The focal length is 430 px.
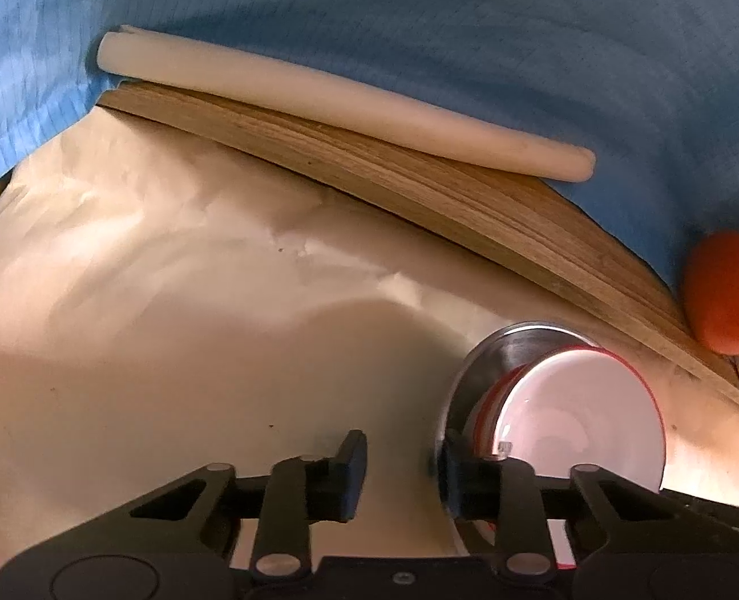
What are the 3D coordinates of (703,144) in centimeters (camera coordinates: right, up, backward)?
(17.7, 9.1, -17.0)

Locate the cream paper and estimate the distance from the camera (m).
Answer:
[172, 317], 0.175 m

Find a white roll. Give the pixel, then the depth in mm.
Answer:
[343, 101], 155 mm

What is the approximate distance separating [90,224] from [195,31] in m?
0.101

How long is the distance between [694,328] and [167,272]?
27.4cm

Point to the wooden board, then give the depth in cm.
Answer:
(457,198), 17.5 cm

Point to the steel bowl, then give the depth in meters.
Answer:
[505,346], 0.162 meters

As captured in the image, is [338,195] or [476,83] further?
[338,195]

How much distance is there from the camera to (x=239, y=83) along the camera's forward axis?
0.148 m

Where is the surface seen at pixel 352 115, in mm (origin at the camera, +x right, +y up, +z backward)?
(-8, 73, -159)

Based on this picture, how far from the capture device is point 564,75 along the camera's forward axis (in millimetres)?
173

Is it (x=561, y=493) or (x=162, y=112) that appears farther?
(x=162, y=112)

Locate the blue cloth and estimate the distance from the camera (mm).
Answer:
(457,21), 156 mm

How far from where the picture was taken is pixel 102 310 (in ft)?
0.539

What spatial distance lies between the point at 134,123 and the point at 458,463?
0.629 ft

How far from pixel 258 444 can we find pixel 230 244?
0.311ft

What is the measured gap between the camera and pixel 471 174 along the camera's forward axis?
18.3cm

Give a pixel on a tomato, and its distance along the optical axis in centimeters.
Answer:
(737,295), 16.3 centimeters

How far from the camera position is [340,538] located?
0.505 feet

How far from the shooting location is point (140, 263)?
0.594 ft

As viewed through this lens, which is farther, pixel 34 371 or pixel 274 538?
pixel 34 371

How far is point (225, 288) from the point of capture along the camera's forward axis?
0.621 ft

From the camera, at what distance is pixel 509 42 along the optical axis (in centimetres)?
16.4
